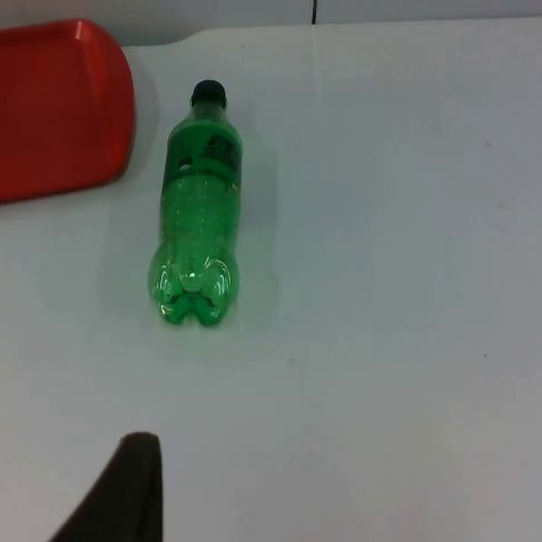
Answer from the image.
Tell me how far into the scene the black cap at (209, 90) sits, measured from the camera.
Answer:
595mm
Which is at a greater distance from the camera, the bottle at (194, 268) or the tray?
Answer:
The tray
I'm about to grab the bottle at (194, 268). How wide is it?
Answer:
58mm
